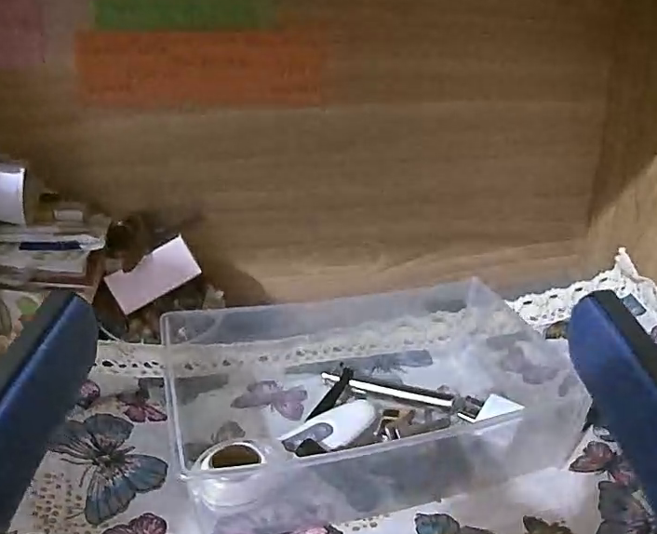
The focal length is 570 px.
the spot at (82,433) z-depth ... 36.8 centimetres
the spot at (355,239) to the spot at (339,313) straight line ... 11.7 centimetres
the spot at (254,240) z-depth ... 52.0 centimetres
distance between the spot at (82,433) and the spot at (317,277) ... 27.2 centimetres
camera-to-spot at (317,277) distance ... 55.6 centimetres
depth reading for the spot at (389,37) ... 46.1 centimetres
